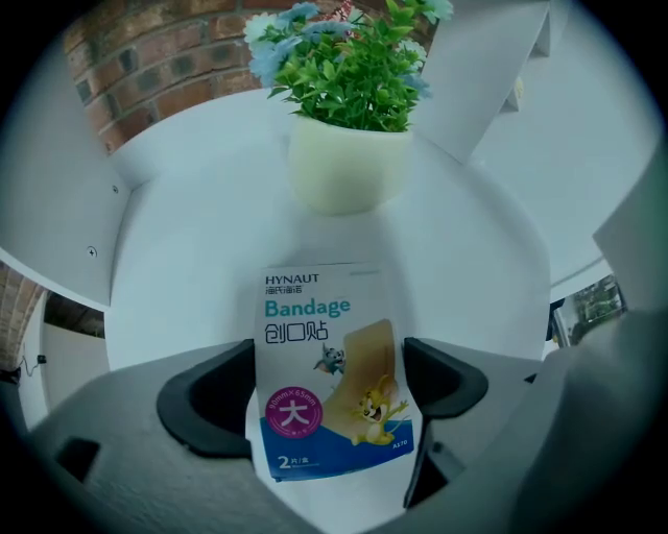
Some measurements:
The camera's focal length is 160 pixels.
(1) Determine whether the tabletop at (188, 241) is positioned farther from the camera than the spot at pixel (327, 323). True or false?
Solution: True.
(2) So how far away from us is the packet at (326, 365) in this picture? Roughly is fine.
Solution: 85 mm.
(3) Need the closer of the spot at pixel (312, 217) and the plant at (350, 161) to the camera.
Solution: The plant at (350, 161).
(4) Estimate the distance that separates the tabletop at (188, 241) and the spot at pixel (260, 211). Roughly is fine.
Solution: 78 mm.
